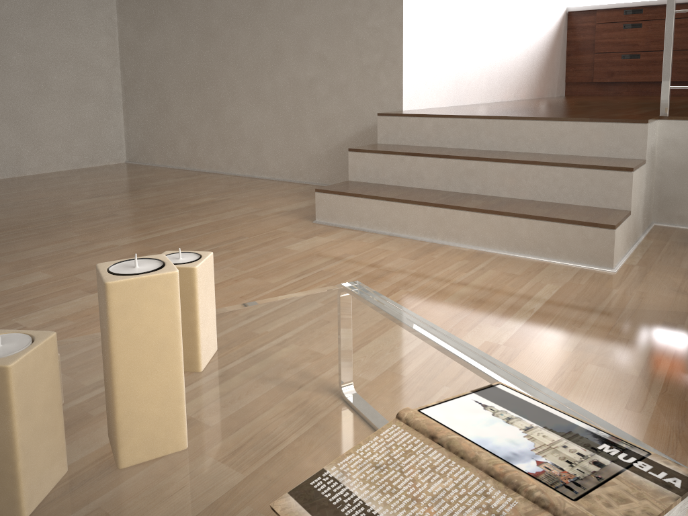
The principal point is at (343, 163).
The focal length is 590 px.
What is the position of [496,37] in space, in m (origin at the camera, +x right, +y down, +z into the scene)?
(1.05, -0.87, 4.06)

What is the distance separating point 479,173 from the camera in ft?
7.73

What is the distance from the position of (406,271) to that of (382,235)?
17.8 inches

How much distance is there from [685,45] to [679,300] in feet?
13.1

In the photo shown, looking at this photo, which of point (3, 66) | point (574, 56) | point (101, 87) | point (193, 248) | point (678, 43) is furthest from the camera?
point (574, 56)

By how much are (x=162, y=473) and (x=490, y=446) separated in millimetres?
299

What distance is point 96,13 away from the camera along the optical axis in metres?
4.33

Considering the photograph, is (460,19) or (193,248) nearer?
(193,248)

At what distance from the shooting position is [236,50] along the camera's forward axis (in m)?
3.77

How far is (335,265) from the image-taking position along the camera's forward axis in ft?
6.43

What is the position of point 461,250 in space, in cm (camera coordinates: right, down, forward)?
(42, 31, 211)

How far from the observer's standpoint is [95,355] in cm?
78

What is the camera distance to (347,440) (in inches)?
23.2

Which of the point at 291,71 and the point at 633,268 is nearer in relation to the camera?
the point at 633,268

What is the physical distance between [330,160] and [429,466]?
9.72 ft

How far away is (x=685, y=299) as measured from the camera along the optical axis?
162 centimetres

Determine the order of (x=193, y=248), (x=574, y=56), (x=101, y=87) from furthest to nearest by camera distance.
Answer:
(x=574, y=56), (x=101, y=87), (x=193, y=248)

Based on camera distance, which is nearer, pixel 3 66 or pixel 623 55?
pixel 3 66

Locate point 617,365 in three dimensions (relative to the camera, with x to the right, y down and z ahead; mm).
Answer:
(582, 430, 1253)

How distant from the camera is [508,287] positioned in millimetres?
1736

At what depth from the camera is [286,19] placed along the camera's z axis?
3.49m

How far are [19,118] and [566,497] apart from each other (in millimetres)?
4248

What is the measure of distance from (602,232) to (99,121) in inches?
146
